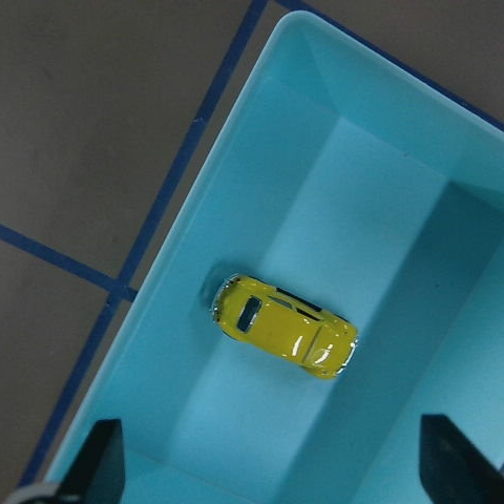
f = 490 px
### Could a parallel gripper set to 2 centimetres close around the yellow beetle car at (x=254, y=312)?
no

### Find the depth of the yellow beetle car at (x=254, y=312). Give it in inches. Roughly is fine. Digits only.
13

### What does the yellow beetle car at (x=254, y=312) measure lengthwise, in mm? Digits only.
110

